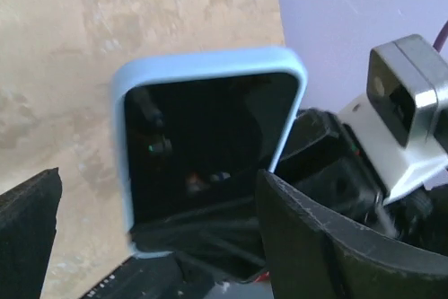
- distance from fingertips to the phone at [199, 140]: 2.5 cm
